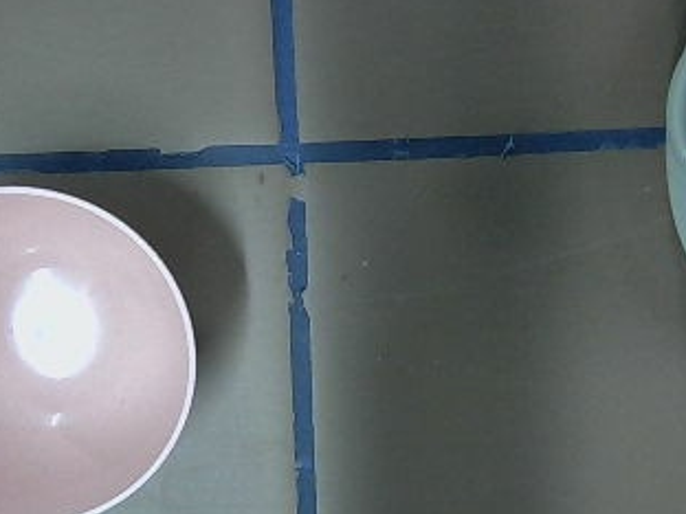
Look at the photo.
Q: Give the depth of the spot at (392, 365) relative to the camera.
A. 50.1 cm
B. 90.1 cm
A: A
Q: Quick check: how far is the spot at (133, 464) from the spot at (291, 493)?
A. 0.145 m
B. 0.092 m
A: B
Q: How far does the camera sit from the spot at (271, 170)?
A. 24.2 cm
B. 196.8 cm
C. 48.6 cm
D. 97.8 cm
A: C
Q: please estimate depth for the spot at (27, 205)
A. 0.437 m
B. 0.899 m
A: A
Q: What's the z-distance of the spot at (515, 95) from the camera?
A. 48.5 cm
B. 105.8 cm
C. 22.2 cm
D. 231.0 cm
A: A
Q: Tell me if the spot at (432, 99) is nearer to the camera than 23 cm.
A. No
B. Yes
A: A
